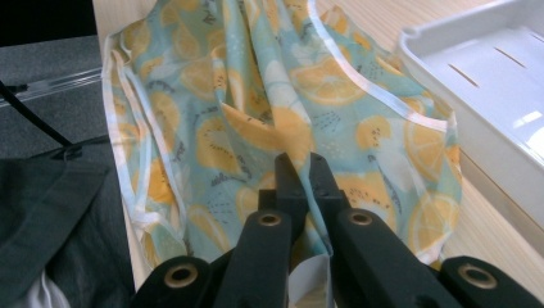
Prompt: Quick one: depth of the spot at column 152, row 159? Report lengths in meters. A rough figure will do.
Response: Roughly 0.19 meters.

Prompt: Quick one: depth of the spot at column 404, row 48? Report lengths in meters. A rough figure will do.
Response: Roughly 0.23 meters.

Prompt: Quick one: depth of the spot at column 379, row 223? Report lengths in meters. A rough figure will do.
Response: Roughly 0.07 meters.

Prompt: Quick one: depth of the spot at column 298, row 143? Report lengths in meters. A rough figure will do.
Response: Roughly 0.10 meters.

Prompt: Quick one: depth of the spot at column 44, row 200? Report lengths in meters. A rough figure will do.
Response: Roughly 0.25 meters.

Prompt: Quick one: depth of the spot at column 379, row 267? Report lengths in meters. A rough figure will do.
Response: Roughly 0.06 meters.

